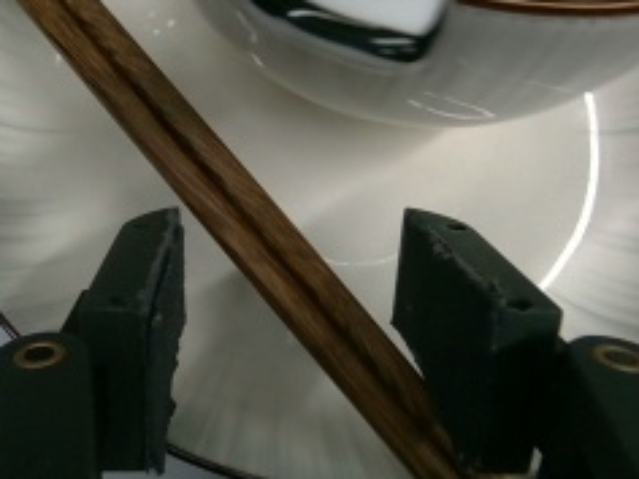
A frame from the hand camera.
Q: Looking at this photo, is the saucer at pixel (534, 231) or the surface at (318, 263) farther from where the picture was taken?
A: saucer at pixel (534, 231)
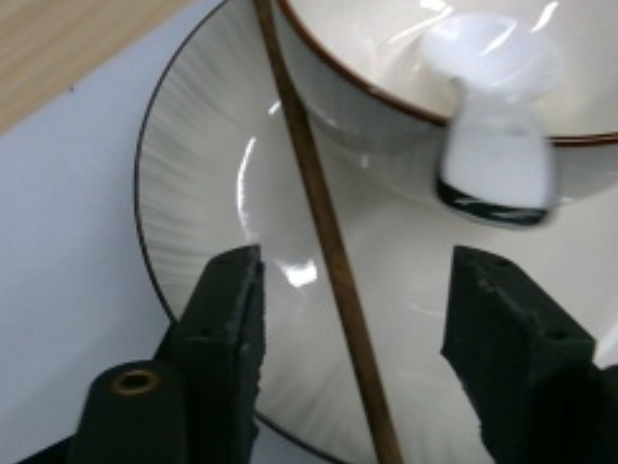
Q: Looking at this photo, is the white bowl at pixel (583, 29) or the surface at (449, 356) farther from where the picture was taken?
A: white bowl at pixel (583, 29)
